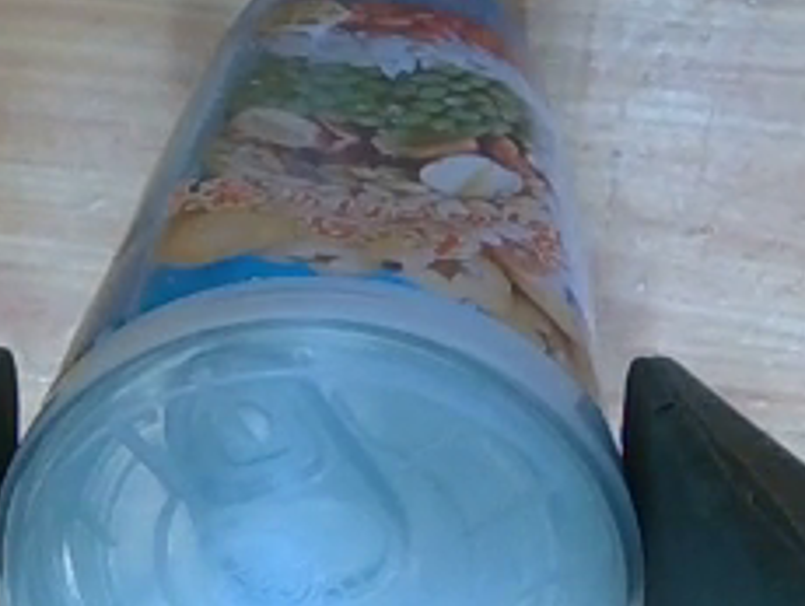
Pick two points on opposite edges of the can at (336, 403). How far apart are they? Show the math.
Actual span ≈ 5.8 cm
Opposite edges: (16, 465), (590, 354)
Span in pixels = √((590 - 16)² + (465 - 354)²) = 585 px
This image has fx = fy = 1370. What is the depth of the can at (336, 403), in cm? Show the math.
Distance = focal length × actual span / span in pixels = 1370 × 5.8 / 585 = 13.6 cm
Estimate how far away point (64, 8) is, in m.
0.29
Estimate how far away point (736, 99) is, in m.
0.28
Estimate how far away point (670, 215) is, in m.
0.29
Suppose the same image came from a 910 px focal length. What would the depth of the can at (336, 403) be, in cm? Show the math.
Distance = focal length × actual span / span in pixels = 910 × 5.8 / 585 = 9.0 cm
